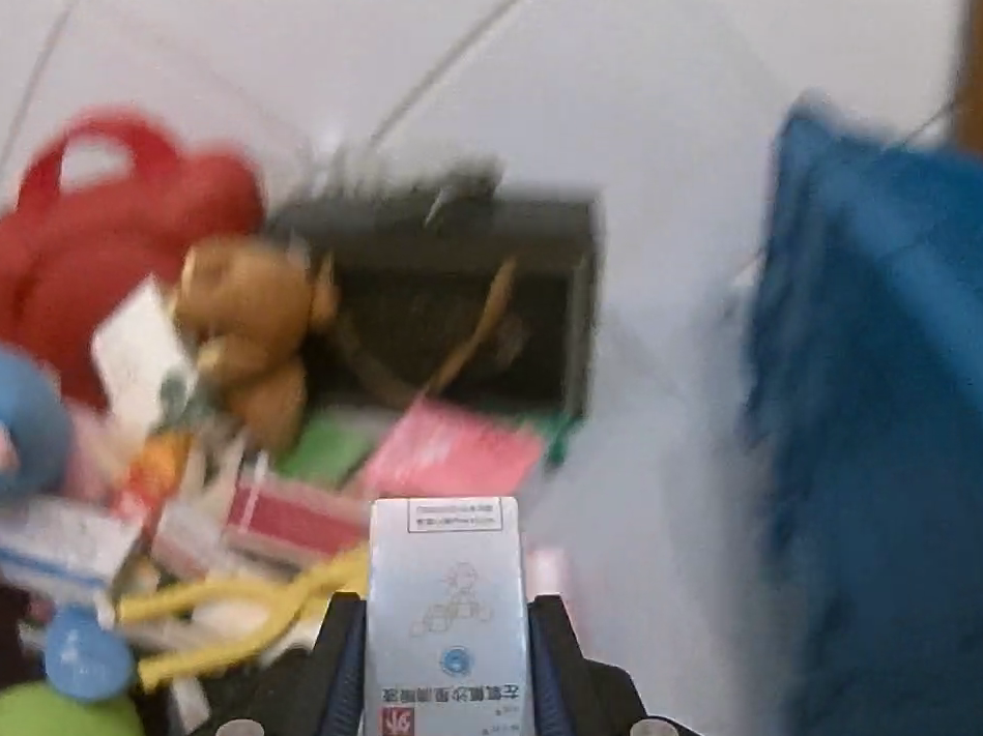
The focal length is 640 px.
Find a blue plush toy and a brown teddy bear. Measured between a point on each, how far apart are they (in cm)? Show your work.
Blue plush toy: at (2, 437), depth: about 31.4 cm
Brown teddy bear: at (250, 301), depth: about 40.7 cm
Offset across the image: about 16.2 cm
Depth offset = 40.7 - 31.4 = 9.3 cm
Straight-line distance = sqrt(offset across the image^2 + depth offset^2) = sqrt(16.2^2 + 9.3^2) = 18.7 cm
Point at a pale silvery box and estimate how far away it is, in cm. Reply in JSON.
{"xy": [445, 708], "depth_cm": 10.4}
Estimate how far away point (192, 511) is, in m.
0.371
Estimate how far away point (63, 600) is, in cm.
32.2
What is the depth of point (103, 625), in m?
0.307
